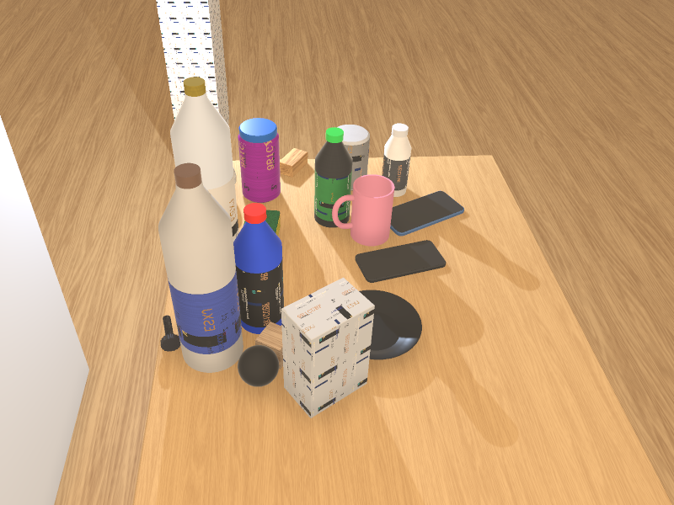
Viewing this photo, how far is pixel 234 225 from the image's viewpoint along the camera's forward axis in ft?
3.417

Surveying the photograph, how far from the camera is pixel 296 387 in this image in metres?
0.836

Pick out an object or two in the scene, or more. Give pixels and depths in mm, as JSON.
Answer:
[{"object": "jar", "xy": [259, 160], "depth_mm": 1132}, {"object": "bolt", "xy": [169, 337], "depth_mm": 901}, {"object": "bottle", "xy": [259, 271], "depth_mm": 865}, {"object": "block", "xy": [293, 162], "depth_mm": 1260}]

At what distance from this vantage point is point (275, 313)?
3.062ft

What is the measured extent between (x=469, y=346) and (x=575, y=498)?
10.07 inches

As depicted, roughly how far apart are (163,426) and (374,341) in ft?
1.052

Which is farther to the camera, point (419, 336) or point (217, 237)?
point (419, 336)

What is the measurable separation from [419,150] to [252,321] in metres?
1.841

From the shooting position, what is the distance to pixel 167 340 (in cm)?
90.0

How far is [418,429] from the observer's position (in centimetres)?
83.0

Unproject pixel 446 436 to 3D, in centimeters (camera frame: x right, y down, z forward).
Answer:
(14.4, 24.1, 82.4)

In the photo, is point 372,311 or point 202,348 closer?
point 372,311

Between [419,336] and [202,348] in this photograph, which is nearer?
[202,348]

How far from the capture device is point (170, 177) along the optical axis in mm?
2421

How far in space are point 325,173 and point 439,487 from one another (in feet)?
1.779

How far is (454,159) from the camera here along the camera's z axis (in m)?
1.341

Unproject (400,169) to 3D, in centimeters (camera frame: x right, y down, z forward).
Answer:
(12.0, -15.7, 118.9)

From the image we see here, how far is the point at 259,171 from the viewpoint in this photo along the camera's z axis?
45.14 inches
